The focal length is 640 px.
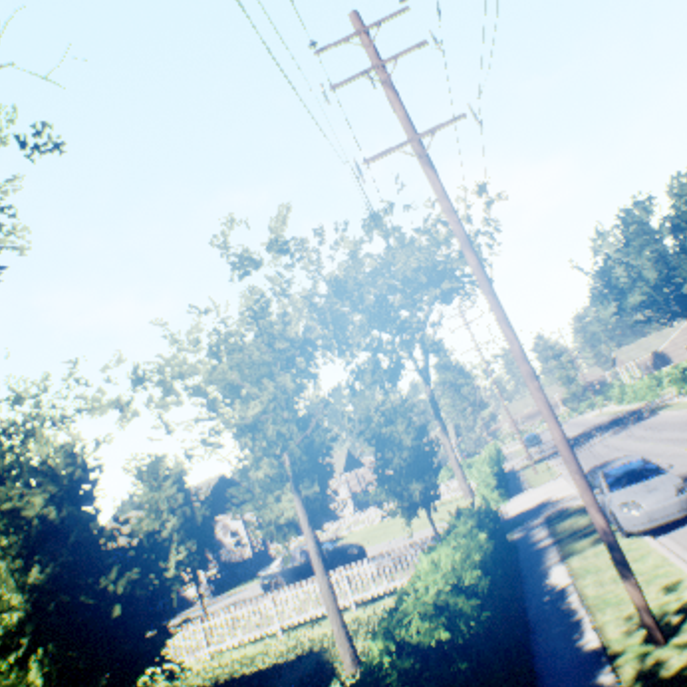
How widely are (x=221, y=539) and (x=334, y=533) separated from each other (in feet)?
38.4

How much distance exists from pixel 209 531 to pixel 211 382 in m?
11.0

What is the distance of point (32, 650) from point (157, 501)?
18.2 meters

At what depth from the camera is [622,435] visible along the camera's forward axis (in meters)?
42.1

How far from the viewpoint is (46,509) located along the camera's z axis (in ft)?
28.9

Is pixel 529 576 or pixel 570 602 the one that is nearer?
pixel 570 602

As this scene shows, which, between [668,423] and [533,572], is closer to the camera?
[533,572]

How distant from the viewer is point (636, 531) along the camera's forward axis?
606 inches

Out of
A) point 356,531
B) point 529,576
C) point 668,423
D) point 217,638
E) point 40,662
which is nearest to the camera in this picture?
point 40,662

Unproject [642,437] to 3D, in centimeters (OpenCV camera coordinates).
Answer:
(1717, 527, 3612)

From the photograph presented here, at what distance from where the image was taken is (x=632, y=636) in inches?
403

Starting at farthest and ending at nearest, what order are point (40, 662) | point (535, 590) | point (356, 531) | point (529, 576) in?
point (356, 531) > point (529, 576) > point (535, 590) > point (40, 662)

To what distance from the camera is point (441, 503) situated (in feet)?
163

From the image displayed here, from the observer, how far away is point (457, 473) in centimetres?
4657

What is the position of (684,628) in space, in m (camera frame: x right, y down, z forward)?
(5.08, 4.17, 9.63)

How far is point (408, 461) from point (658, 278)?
25.4m

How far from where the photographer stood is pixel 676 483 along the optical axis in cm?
1556

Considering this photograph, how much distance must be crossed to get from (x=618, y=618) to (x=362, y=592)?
12.6 meters

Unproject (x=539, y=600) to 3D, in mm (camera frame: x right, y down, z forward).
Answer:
(4327, 5545, 14344)

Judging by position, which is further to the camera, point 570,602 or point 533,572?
point 533,572

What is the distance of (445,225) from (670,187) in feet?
52.6

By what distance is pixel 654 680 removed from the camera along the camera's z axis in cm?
858

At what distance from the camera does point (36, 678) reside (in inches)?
325
